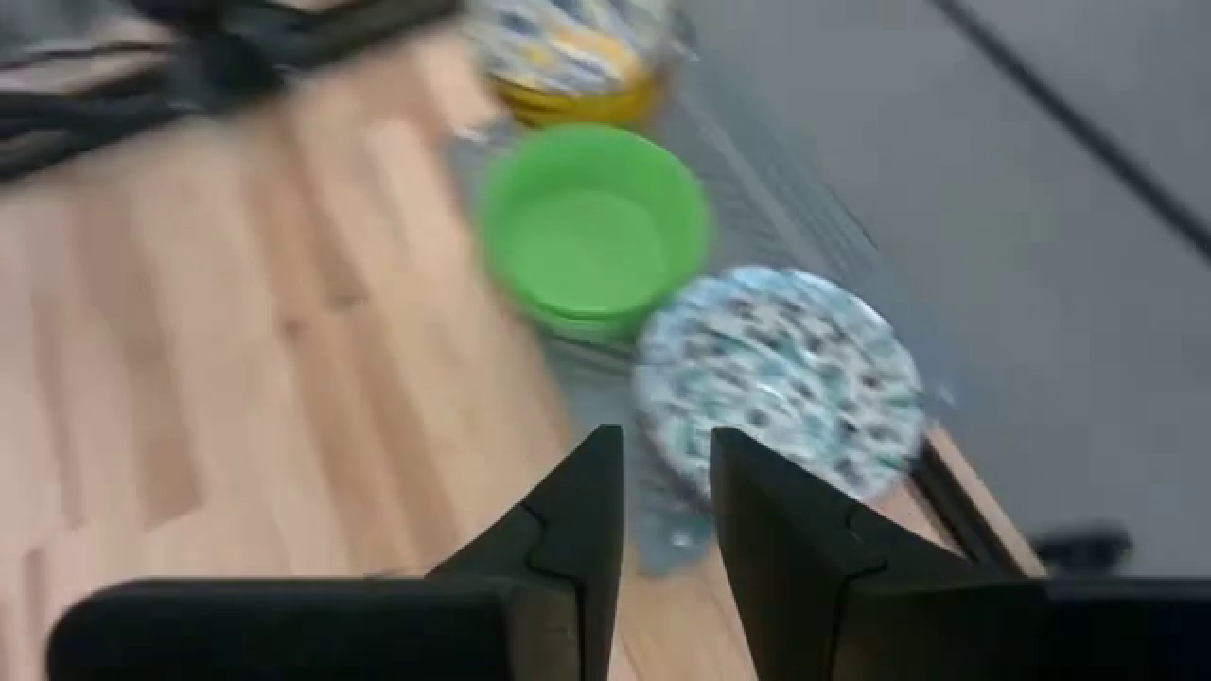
The plain green bowl located at column 595, row 216 measures 0.119 m across.
The camera sees the plain green bowl located at column 595, row 216 at a depth of 0.356 m.
